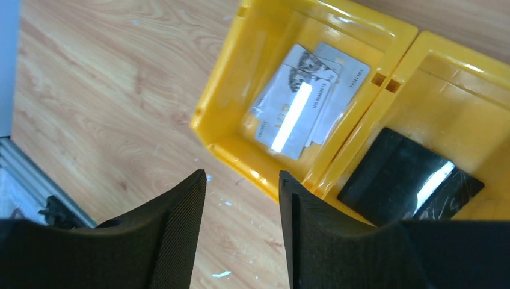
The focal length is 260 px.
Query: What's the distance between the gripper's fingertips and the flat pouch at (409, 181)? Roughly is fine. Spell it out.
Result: Seventeen centimetres.
